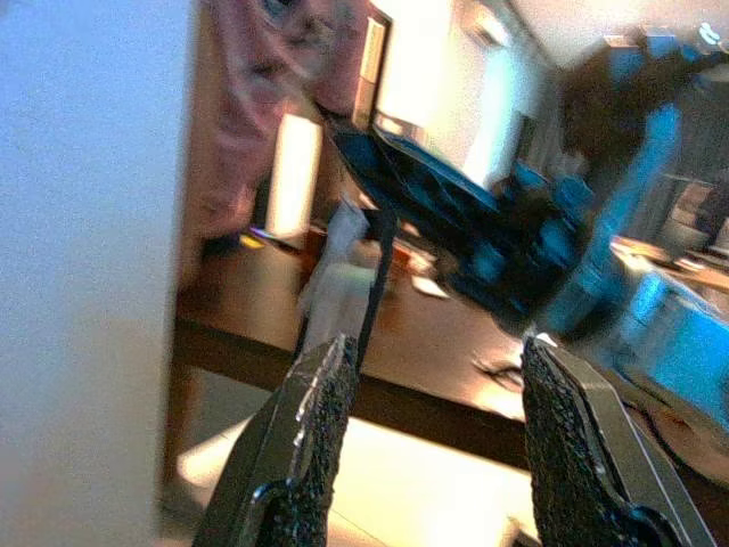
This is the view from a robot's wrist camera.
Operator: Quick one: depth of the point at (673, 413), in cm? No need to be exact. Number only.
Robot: 20
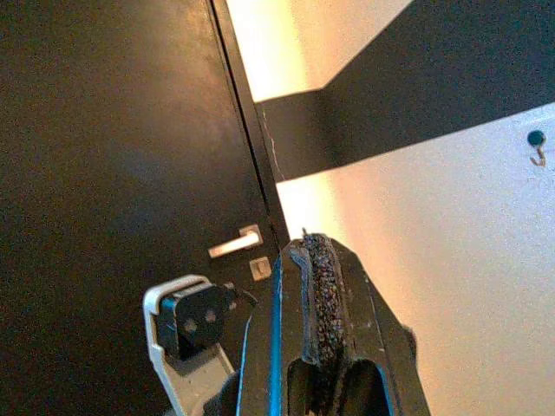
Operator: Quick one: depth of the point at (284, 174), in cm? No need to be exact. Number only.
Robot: 91
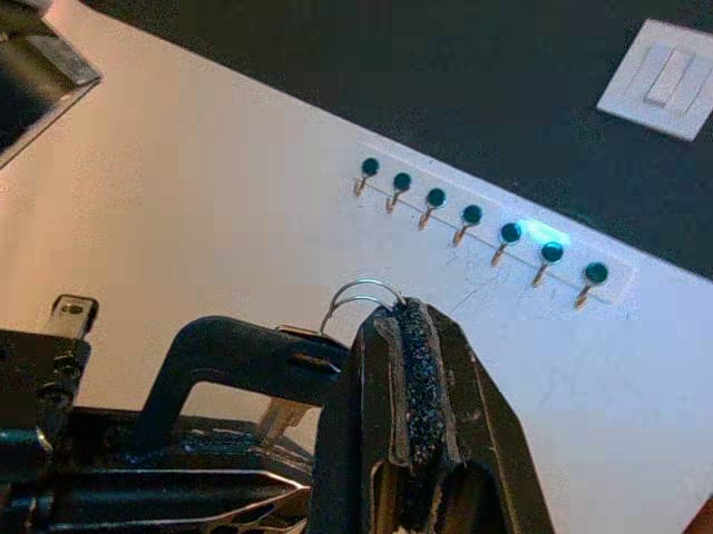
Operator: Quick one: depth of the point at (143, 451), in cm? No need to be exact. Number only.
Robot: 11
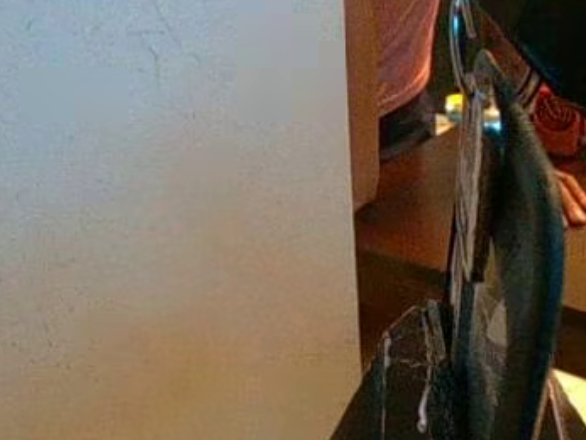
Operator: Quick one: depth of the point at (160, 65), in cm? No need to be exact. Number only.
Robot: 42
